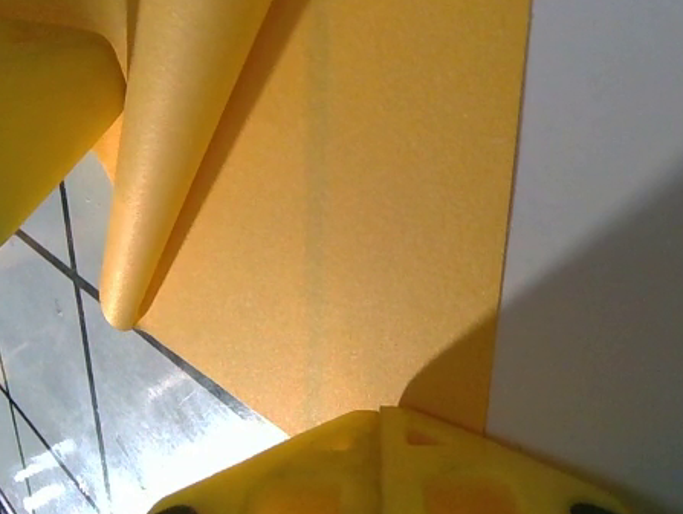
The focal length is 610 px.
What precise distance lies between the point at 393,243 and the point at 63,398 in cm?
18.1

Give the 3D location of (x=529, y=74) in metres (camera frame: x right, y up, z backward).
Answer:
(0.020, 0.019, -0.062)

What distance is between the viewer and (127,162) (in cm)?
10.3

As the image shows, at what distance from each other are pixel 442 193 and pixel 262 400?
0.214 feet

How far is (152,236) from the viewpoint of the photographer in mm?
116

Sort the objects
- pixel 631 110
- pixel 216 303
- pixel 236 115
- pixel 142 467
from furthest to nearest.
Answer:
pixel 142 467, pixel 216 303, pixel 236 115, pixel 631 110

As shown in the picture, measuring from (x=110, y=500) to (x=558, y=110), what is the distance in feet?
0.688

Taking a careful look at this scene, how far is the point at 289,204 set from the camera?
9.7cm

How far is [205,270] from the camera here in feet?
0.399

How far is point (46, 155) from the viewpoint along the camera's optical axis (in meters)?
0.105

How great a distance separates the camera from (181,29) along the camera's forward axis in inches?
3.12

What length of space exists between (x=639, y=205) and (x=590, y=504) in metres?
0.032

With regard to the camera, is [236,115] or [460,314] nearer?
[460,314]

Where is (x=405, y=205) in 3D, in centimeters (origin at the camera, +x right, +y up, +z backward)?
(0.9, 0.7, -7.9)

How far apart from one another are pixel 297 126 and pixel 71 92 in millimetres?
43

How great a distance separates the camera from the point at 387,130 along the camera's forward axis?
0.256ft

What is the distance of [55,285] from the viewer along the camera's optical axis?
192 millimetres

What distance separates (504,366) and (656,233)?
2.6cm

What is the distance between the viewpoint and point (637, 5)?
52 millimetres

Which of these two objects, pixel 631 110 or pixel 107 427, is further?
pixel 107 427

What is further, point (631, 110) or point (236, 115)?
point (236, 115)

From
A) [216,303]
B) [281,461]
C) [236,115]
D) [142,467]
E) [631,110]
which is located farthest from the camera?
[142,467]

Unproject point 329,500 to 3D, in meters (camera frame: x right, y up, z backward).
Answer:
(-0.001, -0.029, -0.073)
